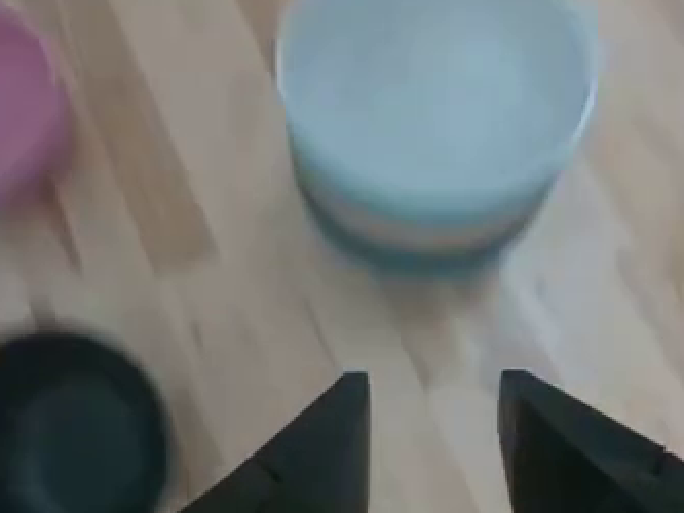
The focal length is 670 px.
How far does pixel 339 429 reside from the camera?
3.17 inches

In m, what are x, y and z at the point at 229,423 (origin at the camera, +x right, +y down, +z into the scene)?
(-0.073, 0.110, 0.435)

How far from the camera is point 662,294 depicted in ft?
1.44

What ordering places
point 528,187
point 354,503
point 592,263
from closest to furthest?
point 354,503 → point 528,187 → point 592,263

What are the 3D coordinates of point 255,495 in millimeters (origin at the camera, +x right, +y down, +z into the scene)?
(-8, 23, 64)

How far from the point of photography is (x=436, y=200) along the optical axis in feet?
0.98

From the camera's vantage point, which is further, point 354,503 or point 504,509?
point 504,509

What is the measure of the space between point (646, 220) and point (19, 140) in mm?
455

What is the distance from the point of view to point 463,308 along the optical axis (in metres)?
0.45

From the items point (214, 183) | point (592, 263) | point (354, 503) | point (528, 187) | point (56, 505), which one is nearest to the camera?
point (354, 503)

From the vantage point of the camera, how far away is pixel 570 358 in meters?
0.43

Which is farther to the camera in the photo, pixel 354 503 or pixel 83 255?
pixel 83 255

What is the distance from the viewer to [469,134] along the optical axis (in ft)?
1.10

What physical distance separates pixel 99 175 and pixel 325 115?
240mm

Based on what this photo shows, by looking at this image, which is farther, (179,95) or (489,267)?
(179,95)

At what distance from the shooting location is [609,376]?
425mm

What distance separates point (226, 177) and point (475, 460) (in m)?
0.26

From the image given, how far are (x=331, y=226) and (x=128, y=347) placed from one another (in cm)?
17.6

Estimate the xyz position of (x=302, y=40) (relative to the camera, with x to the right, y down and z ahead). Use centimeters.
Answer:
(-1.9, -10.6, 33.1)

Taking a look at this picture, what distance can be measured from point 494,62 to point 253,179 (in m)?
0.20

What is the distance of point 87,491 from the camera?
1.335 feet

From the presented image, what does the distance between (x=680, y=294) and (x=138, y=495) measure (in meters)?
0.37

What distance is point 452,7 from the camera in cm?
35.4
